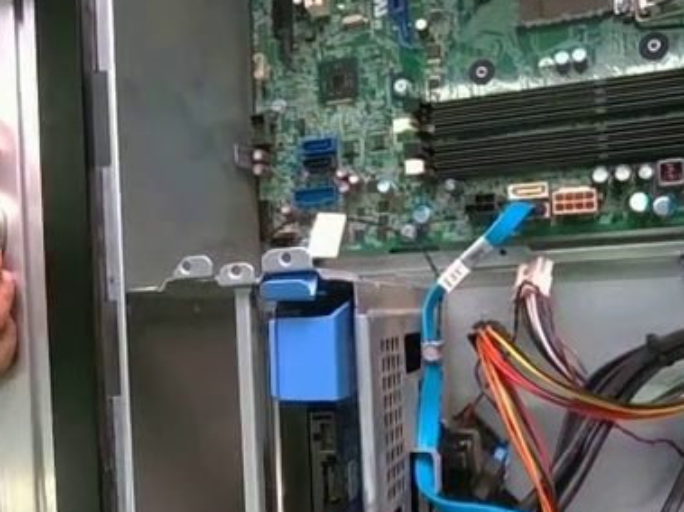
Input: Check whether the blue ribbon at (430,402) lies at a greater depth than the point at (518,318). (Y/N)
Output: N.
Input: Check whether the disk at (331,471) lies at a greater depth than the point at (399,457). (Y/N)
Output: N.
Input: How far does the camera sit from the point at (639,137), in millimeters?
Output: 319 mm.
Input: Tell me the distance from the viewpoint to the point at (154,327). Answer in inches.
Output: 11.3 in.
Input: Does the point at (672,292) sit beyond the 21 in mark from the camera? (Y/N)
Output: N.
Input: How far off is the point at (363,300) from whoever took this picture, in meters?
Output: 0.236 m.
